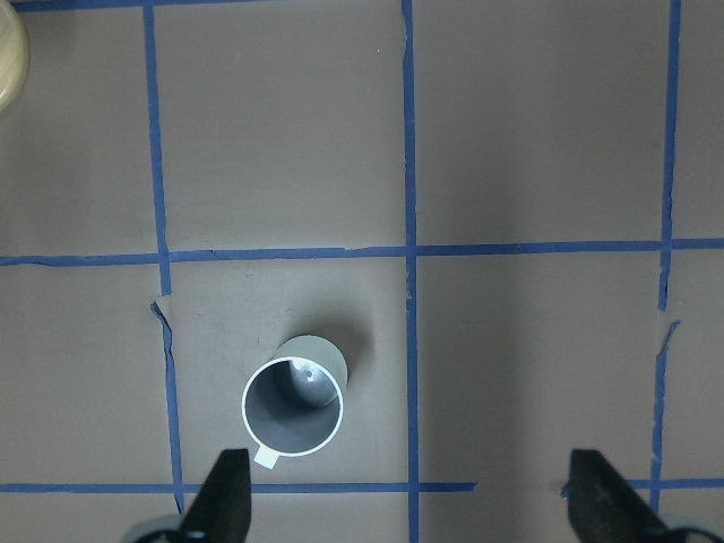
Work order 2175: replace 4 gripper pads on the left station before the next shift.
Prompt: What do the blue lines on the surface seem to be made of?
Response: Blue adhesive tape

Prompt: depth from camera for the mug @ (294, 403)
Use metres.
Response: Roughly 0.52 m

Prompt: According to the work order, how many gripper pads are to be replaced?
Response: 4 gripper pads

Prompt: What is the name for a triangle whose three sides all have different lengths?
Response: It is called a scalene triangle.

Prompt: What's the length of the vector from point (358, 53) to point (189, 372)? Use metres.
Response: Roughly 0.35 m

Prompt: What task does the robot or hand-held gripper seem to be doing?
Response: It seems to be positioned over a taped grid, perhaps about to pick up the grey cup-like container.

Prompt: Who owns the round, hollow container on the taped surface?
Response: The photo can't tell us who owns it.

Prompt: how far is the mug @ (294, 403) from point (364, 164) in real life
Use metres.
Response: Roughly 0.24 m

